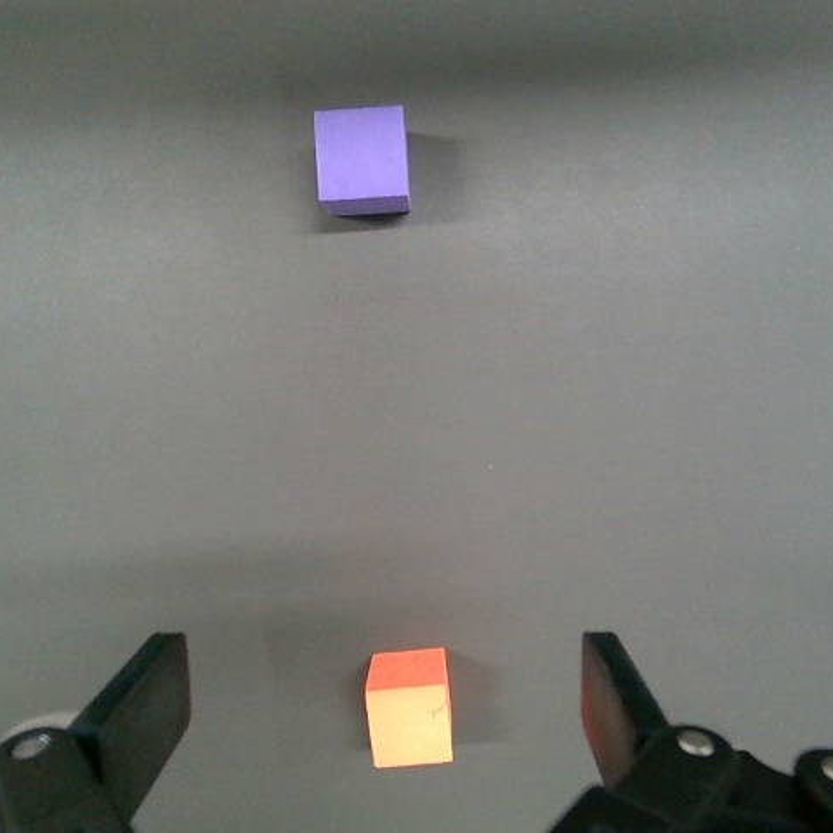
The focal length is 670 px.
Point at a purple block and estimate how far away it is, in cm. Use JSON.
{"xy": [360, 143], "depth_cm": 46.2}
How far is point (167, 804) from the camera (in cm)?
58.7
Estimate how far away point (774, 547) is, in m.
0.543
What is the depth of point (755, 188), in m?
0.509
